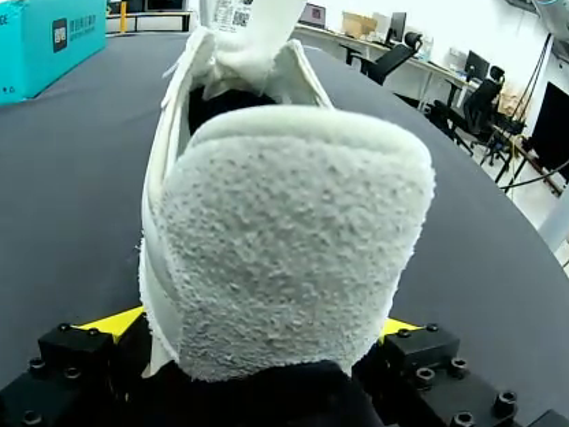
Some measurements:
Prompt: Say which is more distant from the camera: the surface at [487, 115] or the surface at [71, 162]. Answer in a sentence.
Response: That's the surface at [487, 115].

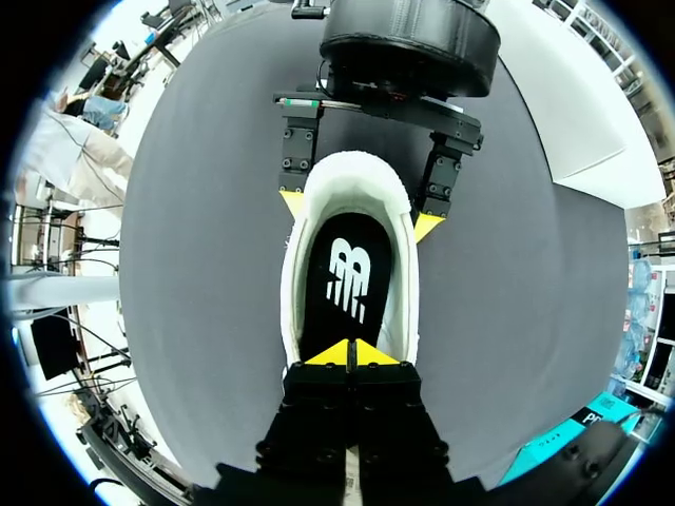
Prompt: Say which is more distant from the camera: the black insole located at [343, 278] or the surface at [478, 404]. Answer in a sentence.
Response: That's the surface at [478, 404].

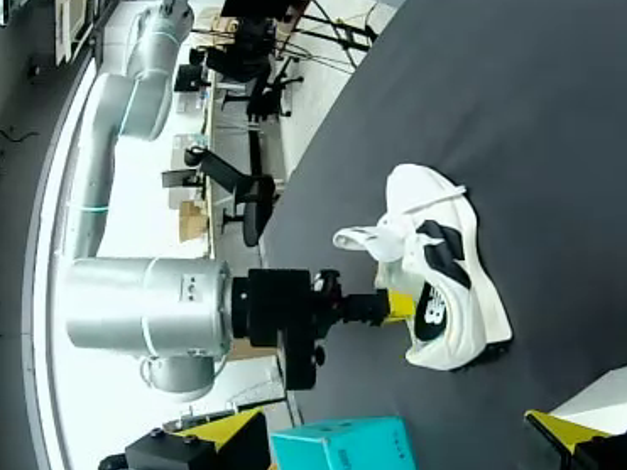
Prompt: Say which is more distant from the camera: the white shoe located at [441, 266] or the surface at [261, 401]. Answer in a sentence.
Response: That's the surface at [261, 401].

